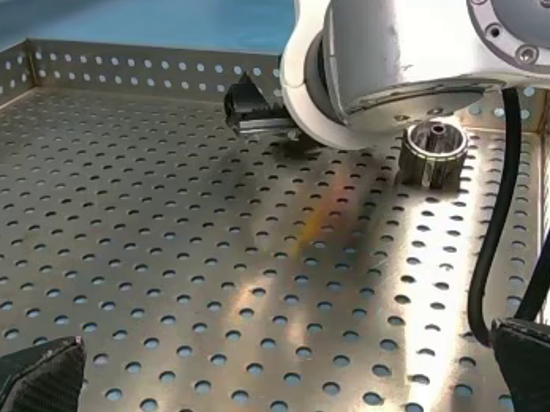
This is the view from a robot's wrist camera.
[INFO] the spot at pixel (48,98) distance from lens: 49.1 centimeters
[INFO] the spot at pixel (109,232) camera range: 31.2 centimeters
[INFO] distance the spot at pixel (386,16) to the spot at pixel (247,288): 12.5 centimeters
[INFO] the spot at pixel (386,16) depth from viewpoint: 20.3 centimeters
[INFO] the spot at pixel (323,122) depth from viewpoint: 27.9 centimeters
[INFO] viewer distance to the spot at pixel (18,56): 50.2 centimeters
